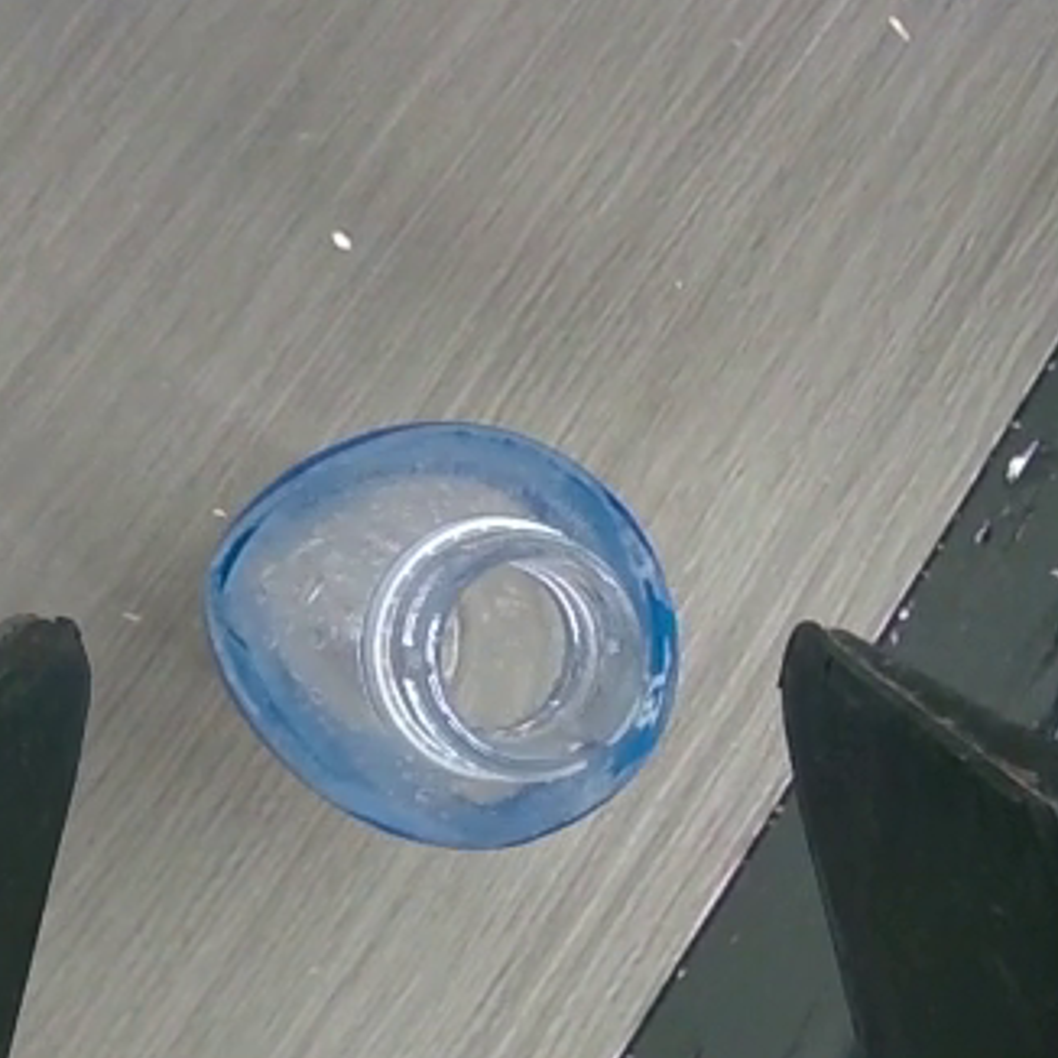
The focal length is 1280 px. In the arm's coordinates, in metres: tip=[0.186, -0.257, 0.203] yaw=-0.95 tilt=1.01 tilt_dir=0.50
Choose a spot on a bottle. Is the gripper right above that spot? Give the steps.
Bottle: pixel (439, 611)
Spot straight below the gripper: (431, 646)
Error right in the image: about 0.000 m
Error up in the image: about 0.004 m
Image right, in the arm's axes = (cos(yaw), sin(yaw)) = (cos(-0.95), sin(-0.95)) = (0.582, -0.813)
Image up, in the arm's axes = (-sin(yaw), cos(yaw)) = (0.813, 0.582)
Move = error right * image right + error up * image up = 0.000 * (0.582, -0.813) + 0.004 * (0.813, 0.582) = (0.003, 0.002) m
Target = tip + move = (0.186, -0.257) + (0.003, 0.002) = (0.189, -0.255) m
Distance to move = sqrt(0.003^2 + 0.002^2) = 0.004 m
Lined up (within 0.02 m)? 0.004 < 0.02, so yes
